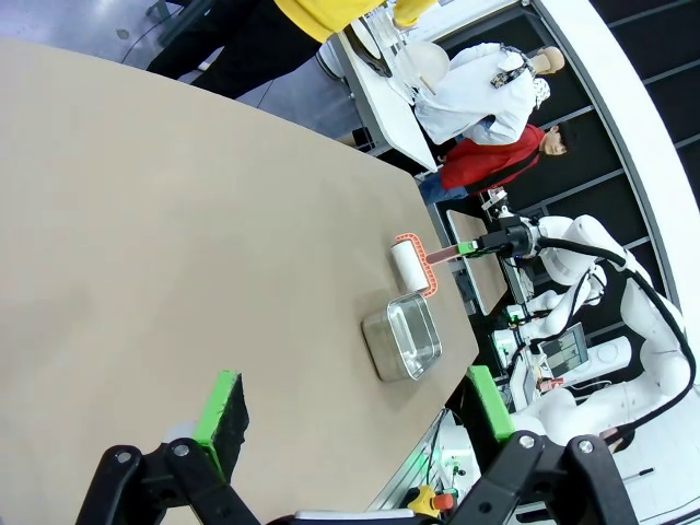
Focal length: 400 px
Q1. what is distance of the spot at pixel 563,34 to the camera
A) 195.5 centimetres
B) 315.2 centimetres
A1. B)

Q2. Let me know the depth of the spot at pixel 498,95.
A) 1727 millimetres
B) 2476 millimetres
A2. A)

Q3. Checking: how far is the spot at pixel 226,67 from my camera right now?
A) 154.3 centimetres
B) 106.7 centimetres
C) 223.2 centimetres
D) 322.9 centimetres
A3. B)

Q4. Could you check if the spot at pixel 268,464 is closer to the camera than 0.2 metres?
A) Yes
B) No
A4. B)

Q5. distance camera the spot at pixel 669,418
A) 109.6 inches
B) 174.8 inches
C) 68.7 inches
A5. A)

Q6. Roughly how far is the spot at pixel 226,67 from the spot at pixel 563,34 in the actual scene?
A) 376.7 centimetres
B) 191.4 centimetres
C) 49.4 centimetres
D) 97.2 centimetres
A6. A)

